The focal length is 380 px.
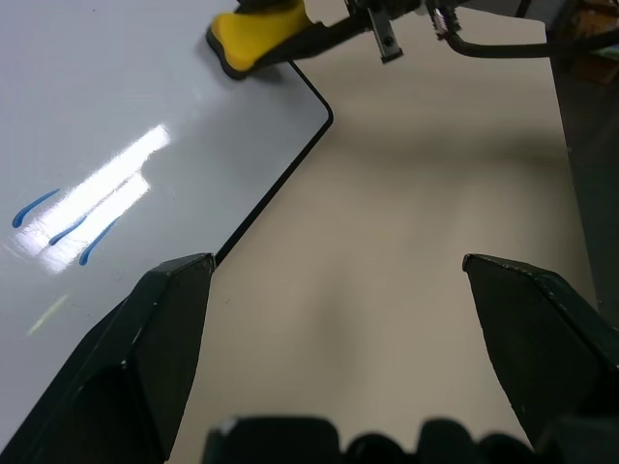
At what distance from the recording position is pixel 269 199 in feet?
0.764

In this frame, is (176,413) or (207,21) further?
(207,21)

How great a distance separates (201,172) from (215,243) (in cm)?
4.1

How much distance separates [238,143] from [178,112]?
0.038 m

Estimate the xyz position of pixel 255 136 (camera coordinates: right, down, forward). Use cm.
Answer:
(-3.4, -6.2, 24.1)

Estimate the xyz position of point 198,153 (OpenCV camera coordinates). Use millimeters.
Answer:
(-61, -45, 211)

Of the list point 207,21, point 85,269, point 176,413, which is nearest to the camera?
point 176,413

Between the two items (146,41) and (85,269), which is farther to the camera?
(146,41)

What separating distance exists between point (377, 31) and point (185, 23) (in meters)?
0.119

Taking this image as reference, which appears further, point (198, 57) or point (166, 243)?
point (198, 57)

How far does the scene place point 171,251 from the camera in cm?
18.3

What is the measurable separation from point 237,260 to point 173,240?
1.59 inches

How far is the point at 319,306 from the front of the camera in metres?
0.203

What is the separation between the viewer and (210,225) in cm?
20.0

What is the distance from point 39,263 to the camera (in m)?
0.149

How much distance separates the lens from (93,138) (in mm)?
177

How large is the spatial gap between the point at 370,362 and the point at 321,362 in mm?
24

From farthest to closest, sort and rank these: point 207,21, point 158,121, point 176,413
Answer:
1. point 207,21
2. point 158,121
3. point 176,413

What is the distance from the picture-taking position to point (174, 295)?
74mm

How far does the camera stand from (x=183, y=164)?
20.2 cm

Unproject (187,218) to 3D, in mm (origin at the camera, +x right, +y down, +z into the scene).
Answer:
(-62, -8, 194)

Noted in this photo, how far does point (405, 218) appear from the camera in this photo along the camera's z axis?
25.1cm

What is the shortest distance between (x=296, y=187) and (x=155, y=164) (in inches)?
3.73
